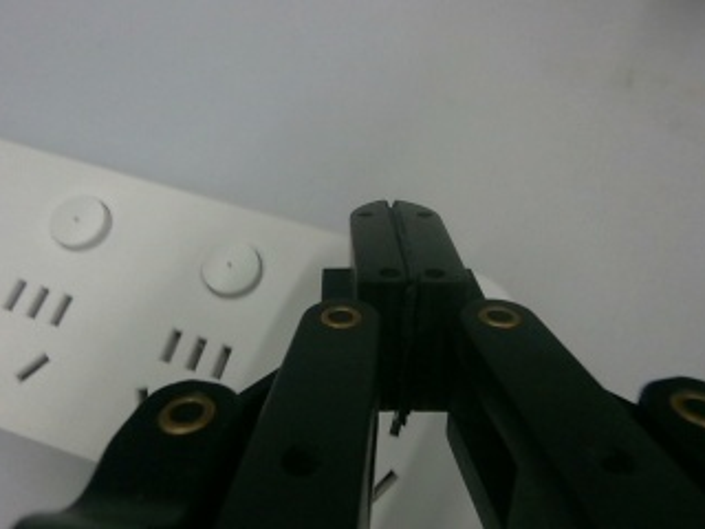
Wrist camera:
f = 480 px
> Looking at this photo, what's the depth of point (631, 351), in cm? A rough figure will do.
about 14 cm
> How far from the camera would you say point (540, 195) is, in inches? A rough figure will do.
about 6 in
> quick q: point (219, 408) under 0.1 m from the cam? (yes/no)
yes
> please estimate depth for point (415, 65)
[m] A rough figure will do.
about 0.18 m
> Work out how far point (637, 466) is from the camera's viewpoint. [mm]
about 49 mm
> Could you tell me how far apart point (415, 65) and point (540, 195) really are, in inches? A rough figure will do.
about 3 in
